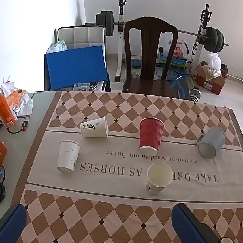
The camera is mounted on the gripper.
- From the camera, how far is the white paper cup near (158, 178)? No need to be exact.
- 19 inches
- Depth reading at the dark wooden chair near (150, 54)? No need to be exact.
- 54 inches
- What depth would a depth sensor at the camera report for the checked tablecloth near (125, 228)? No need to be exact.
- 17 inches
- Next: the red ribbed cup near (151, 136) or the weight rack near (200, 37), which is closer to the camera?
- The red ribbed cup
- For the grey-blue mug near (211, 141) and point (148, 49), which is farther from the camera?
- Point (148, 49)
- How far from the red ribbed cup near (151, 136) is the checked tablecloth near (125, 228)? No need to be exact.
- 12 inches
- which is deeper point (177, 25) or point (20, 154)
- Point (177, 25)
